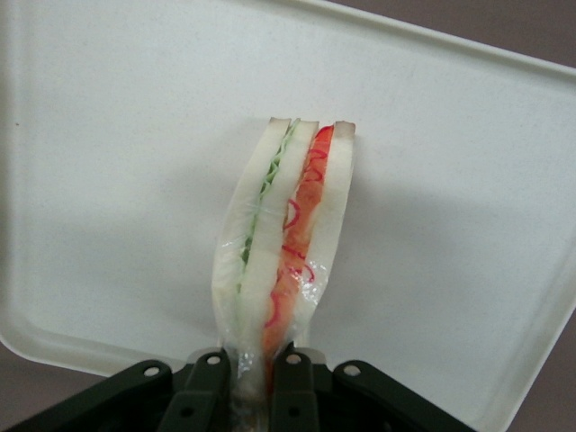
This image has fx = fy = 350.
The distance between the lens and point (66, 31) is 0.195 meters.
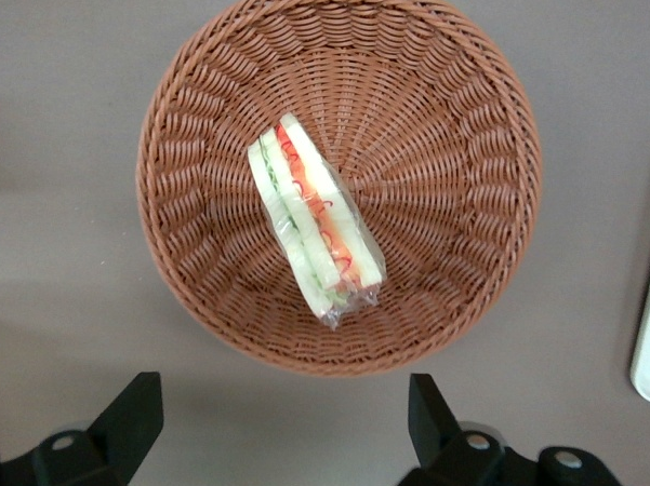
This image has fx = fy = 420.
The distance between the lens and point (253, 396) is 0.414 meters.
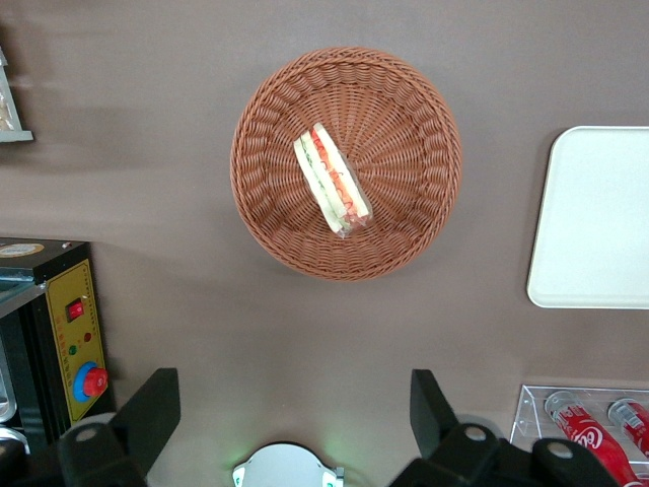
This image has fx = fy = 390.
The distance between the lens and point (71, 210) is 0.580 meters.
